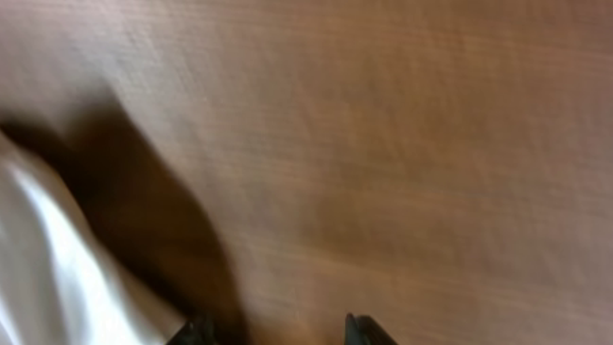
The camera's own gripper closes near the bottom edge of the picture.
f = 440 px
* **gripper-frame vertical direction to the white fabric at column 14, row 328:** down
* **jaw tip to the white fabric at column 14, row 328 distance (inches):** 3.7
